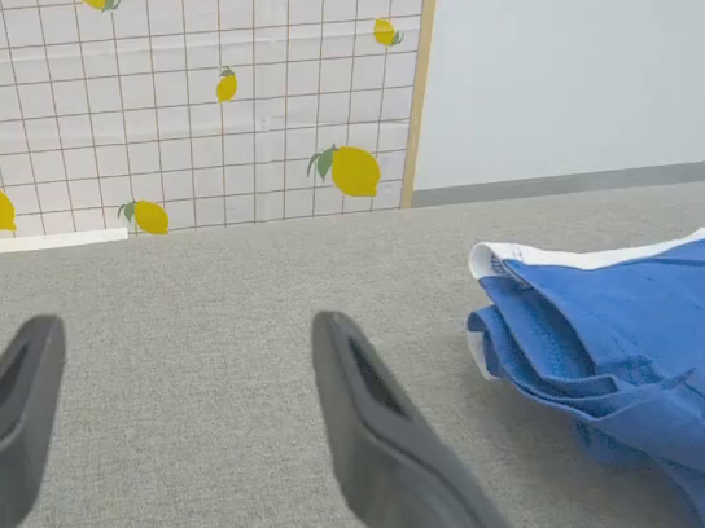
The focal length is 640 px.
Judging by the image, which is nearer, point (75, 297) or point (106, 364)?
point (106, 364)

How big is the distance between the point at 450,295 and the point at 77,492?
0.254 m

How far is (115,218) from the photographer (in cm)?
97.0

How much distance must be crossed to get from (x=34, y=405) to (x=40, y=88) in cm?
90.0

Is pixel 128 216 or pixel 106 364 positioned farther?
pixel 128 216

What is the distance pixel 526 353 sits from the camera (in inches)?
11.61

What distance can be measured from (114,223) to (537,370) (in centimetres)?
82.5

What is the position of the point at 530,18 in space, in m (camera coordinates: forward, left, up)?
(1.200, -0.286, 0.412)

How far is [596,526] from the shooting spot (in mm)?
282

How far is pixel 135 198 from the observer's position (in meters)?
0.967

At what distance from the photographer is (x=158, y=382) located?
31.9cm

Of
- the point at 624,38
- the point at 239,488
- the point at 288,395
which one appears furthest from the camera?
the point at 624,38

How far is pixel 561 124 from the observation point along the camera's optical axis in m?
1.328

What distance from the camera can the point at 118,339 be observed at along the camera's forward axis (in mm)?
349

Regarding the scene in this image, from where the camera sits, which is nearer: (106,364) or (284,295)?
(106,364)

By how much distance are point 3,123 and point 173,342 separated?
26.89 inches

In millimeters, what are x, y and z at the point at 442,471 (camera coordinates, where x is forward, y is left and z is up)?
(84, -11, -26)

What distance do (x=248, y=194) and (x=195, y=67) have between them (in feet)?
0.725

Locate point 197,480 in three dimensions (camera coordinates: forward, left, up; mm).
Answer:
(270, 66, -96)

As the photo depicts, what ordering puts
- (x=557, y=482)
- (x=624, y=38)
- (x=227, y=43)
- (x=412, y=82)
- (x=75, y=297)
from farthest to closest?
(x=624, y=38)
(x=412, y=82)
(x=227, y=43)
(x=75, y=297)
(x=557, y=482)

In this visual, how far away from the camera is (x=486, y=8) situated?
1.162 meters

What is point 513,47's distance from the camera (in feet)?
3.987

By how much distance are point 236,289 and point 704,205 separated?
39.0 centimetres
